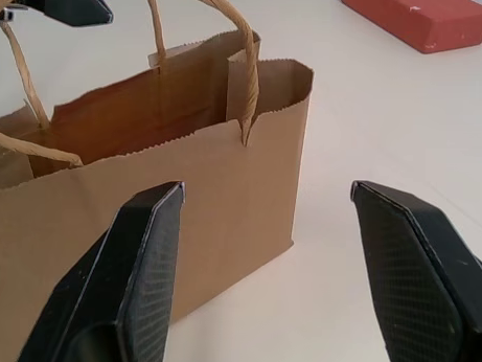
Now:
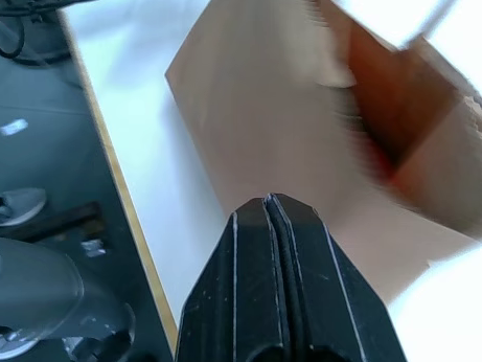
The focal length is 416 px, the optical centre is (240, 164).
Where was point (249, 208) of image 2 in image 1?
on the gripper
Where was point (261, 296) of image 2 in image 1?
on the gripper
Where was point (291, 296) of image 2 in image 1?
on the gripper
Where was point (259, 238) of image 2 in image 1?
on the gripper
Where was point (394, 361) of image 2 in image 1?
on the gripper
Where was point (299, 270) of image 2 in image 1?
on the gripper
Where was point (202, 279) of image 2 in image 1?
on the gripper
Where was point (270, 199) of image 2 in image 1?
on the gripper
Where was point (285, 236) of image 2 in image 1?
on the gripper
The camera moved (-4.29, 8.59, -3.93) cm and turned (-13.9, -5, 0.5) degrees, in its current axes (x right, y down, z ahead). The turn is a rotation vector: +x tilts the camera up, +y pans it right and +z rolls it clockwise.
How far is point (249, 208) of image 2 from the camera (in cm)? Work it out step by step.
Match in image 1: it moves with the camera, so can't triangulate
Depth by eye ≈ 8.4 cm
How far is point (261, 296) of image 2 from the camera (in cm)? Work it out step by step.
Match in image 1: it moves with the camera, so can't triangulate
Depth by eye ≈ 6.0 cm
